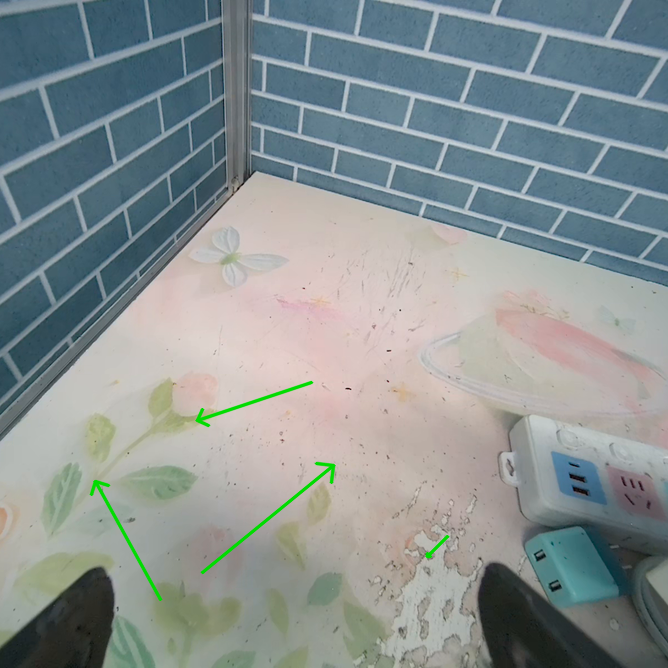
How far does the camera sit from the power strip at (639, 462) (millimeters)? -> 299
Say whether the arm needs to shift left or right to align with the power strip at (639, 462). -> right
